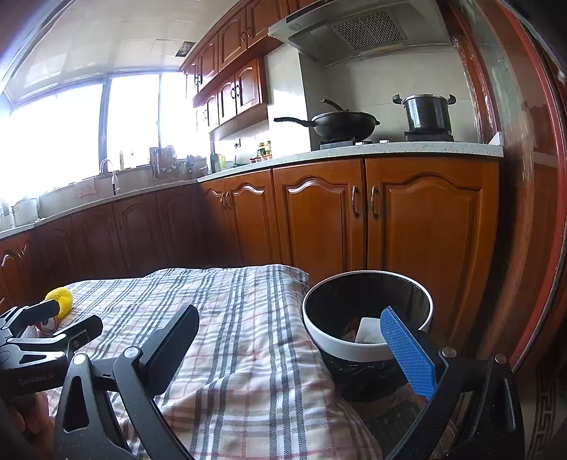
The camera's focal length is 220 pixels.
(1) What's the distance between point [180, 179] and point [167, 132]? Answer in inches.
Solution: 27.4 inches
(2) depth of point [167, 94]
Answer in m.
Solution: 1.760 meters
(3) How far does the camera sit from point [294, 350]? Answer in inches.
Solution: 9.6 inches
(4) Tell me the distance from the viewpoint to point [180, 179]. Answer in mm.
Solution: 1791 millimeters
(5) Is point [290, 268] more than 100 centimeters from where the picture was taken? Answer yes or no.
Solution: no
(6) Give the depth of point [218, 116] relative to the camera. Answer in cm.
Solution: 163.2 centimeters
